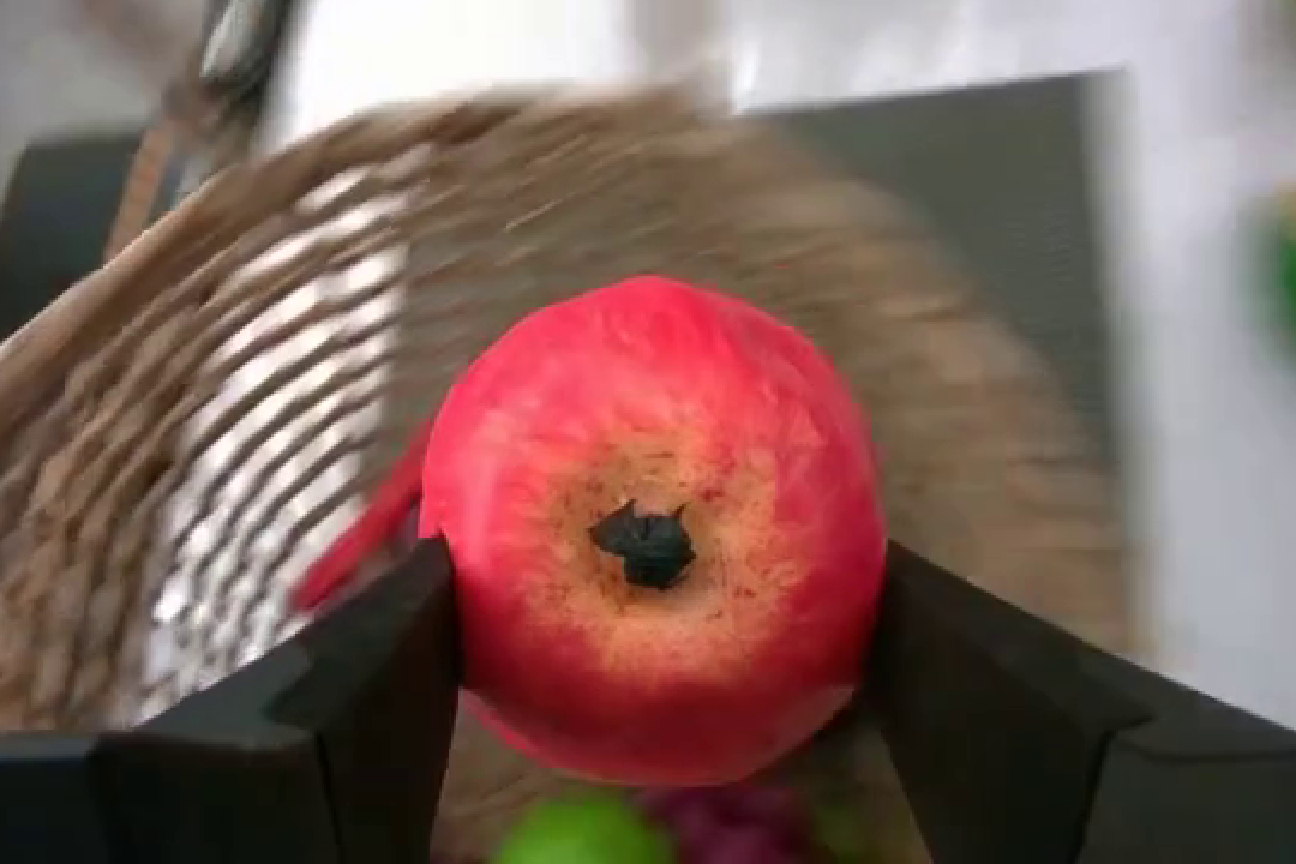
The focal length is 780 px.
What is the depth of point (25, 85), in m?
2.085
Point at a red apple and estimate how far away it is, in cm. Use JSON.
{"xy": [651, 522], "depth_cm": 9.1}
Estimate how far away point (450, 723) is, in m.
0.095
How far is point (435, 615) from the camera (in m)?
0.087
